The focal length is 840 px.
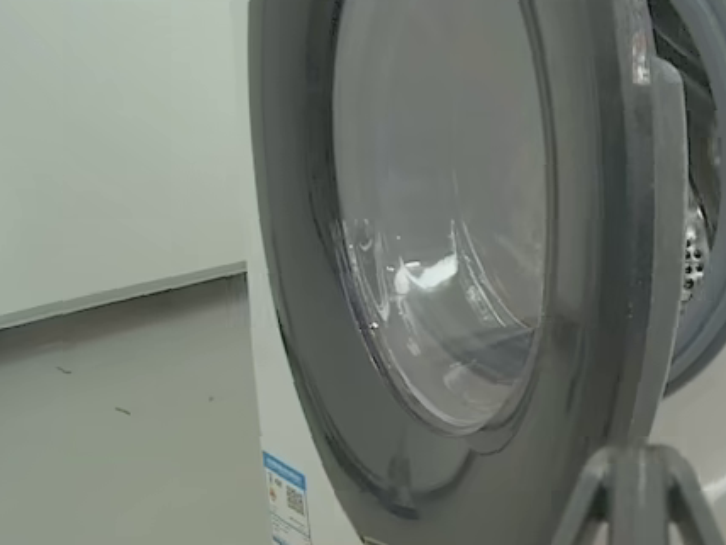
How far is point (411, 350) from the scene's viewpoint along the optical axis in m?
0.588

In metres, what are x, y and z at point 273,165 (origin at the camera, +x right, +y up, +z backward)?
(-0.057, 0.070, -0.651)

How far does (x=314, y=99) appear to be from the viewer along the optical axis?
0.626 meters

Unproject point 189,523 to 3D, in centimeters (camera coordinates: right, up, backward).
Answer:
(-18.3, -26.4, -92.8)

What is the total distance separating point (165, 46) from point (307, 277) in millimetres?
833

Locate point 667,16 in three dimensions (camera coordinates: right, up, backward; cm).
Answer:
(15.0, 13.0, -43.0)

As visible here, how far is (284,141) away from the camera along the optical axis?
2.108 ft

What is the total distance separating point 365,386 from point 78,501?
51.4 centimetres

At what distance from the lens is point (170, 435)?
1113 mm

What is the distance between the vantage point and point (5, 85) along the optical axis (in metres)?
1.260

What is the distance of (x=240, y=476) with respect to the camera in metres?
1.018

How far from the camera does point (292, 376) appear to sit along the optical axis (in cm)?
66.6

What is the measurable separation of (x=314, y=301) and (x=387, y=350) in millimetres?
78

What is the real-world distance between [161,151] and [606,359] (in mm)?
1198

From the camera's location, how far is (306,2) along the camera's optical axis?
1.943 feet

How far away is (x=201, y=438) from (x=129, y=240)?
0.392 metres

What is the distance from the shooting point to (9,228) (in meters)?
1.280

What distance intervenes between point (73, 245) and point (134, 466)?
0.404 metres
